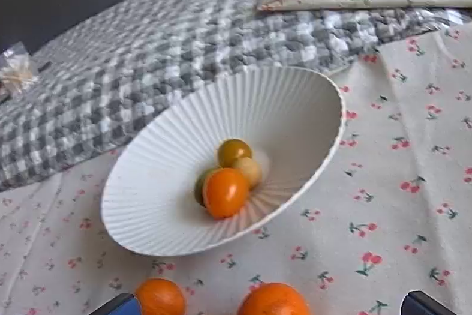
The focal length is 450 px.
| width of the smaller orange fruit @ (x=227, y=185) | 3.6 centimetres. |
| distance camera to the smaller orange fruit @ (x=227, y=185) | 31.9 centimetres. |
